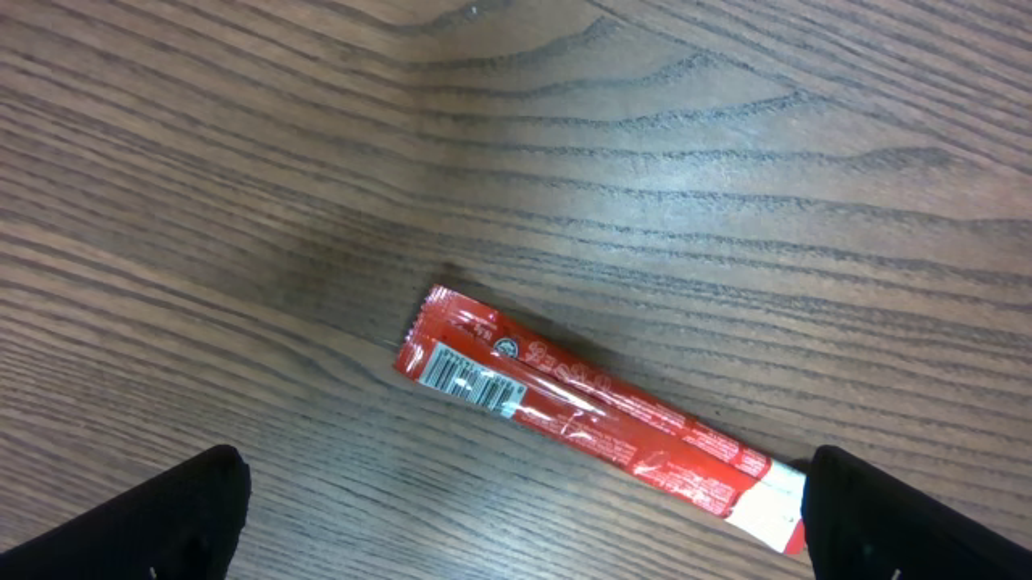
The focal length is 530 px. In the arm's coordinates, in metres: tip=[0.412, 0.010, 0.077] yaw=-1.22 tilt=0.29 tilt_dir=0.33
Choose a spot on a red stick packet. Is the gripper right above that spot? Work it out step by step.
Red stick packet: pixel (449, 360)
Spot straight below the gripper: (513, 359)
Error right in the picture: about -0.021 m
Error up in the picture: about -0.001 m
Picture right, in the arm's axes = (cos(yaw), sin(yaw)) = (cos(-1.22), sin(-1.22)) = (0.344, -0.939)
Picture up, in the arm's axes = (-sin(yaw), cos(yaw)) = (0.939, 0.344)
Move = error right * picture right + error up * picture up = -0.021 * (0.344, -0.939) + (-0.001) * (0.939, 0.344) = (-0.008, 0.019) m
Target = tip + move = (0.412, 0.010) + (-0.008, 0.019) = (0.404, 0.029) m
Length of the move = sqrt((-0.008)^2 + 0.019^2) = 0.021 m
Lined up (within 0.02 m)? 0.021 >= 0.02, so no
